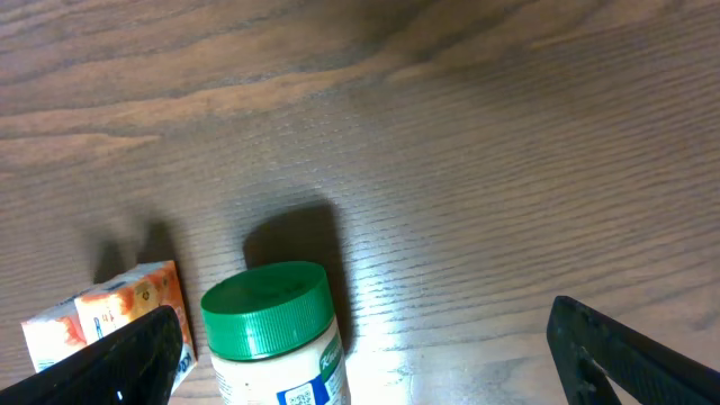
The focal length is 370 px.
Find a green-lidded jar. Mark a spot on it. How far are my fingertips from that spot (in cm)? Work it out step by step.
Where the fingertips would meet: at (355, 335), depth ≈ 9.5 cm
Green-lidded jar: at (268, 313), depth ≈ 15.8 cm
Ahead = object depth - fingertip depth = 15.8 - 9.5 = 6.3 cm
Right of the fingertips ≈ -3.8 cm
Down from the fingertips ≈ 1.4 cm
Total distance = √(ahead² + right² + down²) = √(6.3² + (-3.8)² + 1.4²) = 7.5 cm
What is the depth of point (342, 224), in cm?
21.8
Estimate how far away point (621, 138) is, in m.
0.198
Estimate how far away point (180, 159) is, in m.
0.218
